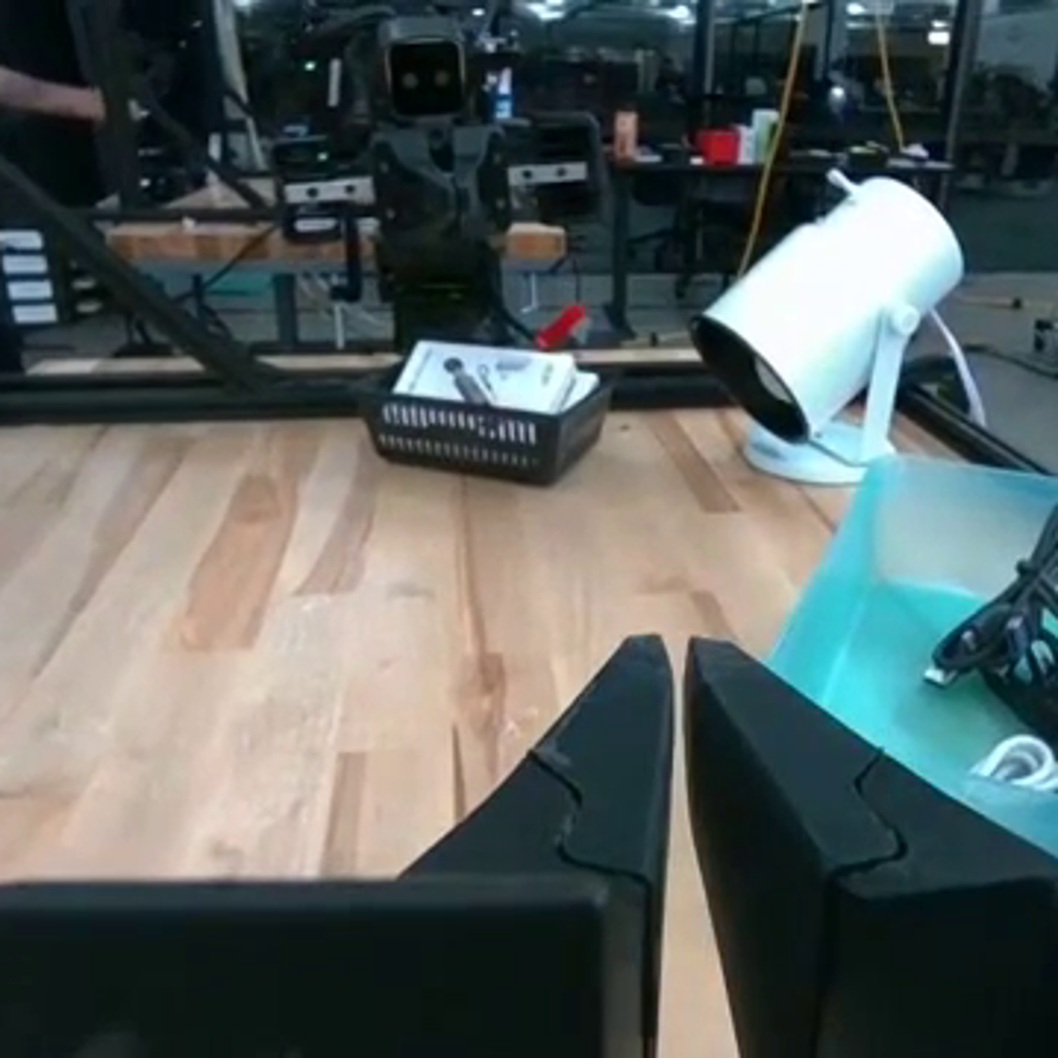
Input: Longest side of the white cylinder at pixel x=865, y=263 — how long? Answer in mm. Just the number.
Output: 170
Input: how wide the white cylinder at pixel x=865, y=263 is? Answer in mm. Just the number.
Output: 86
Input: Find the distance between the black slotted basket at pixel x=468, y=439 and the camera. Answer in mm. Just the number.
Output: 602
